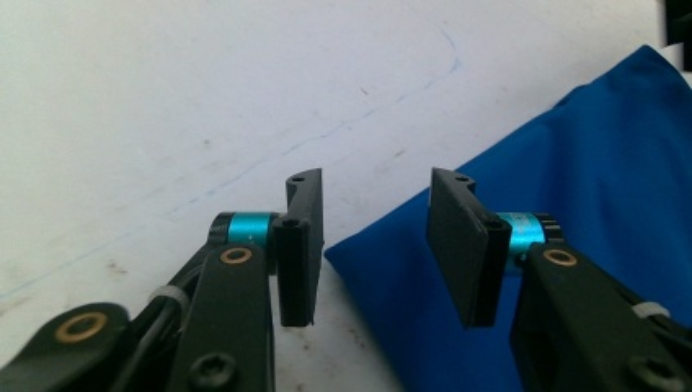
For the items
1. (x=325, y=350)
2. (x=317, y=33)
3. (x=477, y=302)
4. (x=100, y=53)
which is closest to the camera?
(x=477, y=302)

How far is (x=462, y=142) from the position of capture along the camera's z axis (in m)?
0.161

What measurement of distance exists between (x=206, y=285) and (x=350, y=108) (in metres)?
0.119

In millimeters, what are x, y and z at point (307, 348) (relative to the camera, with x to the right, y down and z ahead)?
(-12, 46, 106)

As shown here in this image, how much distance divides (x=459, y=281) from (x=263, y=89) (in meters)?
0.124

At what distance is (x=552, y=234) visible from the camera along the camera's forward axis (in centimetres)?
8.0

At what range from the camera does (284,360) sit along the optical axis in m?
0.104

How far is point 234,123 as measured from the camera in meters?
0.150

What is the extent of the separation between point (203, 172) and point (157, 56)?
0.241ft

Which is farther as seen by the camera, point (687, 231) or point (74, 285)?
point (687, 231)

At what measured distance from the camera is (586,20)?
0.238 m

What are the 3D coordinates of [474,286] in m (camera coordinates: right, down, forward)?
(0.027, 0.019, 0.076)

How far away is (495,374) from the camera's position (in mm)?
93

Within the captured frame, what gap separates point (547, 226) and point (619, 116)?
0.120 m

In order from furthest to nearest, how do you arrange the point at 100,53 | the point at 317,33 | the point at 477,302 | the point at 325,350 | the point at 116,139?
the point at 317,33, the point at 100,53, the point at 116,139, the point at 325,350, the point at 477,302

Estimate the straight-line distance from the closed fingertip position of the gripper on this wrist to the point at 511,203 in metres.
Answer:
0.054

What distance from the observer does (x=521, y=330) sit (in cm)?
7.0

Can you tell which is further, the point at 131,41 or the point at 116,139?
the point at 131,41

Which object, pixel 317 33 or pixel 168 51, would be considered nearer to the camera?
pixel 168 51

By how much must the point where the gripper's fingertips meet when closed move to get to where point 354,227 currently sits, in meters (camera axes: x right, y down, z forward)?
(-0.007, 0.010, 0.019)

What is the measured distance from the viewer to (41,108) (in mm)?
142

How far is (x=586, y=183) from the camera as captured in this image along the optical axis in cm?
13.5

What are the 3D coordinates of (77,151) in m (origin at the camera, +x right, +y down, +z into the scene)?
(-0.102, -0.017, 0.133)

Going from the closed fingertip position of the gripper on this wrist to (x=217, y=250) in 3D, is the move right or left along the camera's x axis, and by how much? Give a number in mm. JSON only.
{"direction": "left", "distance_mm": 36}

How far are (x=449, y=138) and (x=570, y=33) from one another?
0.462ft

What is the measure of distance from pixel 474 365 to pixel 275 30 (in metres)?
0.179

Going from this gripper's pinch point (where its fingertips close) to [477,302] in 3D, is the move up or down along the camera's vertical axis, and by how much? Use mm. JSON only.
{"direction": "down", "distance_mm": 21}
